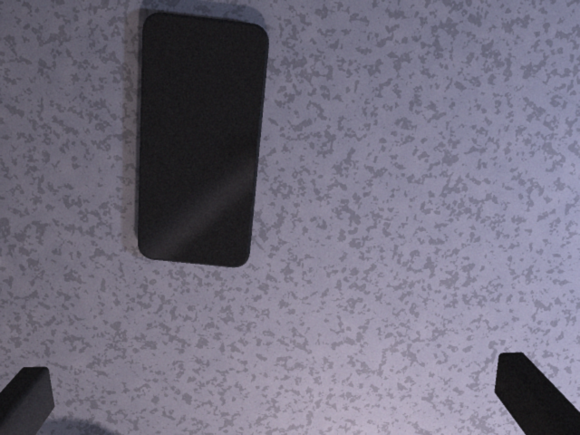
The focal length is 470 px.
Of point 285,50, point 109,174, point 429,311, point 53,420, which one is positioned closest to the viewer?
point 285,50

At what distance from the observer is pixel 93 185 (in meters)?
0.312

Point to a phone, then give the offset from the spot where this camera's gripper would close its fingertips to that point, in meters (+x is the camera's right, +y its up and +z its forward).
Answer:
(199,138), offset (-0.054, 0.089, 0.180)

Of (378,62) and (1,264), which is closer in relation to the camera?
(378,62)

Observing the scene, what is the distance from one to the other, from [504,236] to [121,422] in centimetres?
31.6

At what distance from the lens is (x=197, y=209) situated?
12.16 inches

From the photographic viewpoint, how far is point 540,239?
0.325 metres

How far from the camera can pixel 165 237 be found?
314 millimetres

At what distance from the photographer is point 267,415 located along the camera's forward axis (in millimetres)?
362

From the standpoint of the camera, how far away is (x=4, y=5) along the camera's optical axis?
0.282m

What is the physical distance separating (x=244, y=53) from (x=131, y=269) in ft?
0.543

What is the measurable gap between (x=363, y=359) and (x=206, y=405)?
125 mm

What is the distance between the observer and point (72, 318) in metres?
0.338

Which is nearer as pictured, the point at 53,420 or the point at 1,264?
the point at 1,264

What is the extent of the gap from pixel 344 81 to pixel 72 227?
206mm

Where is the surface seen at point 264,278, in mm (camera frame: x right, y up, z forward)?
(-18, -43, 331)

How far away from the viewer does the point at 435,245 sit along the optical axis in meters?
0.326

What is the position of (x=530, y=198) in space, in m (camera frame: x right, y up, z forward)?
(0.162, 0.013, 0.317)
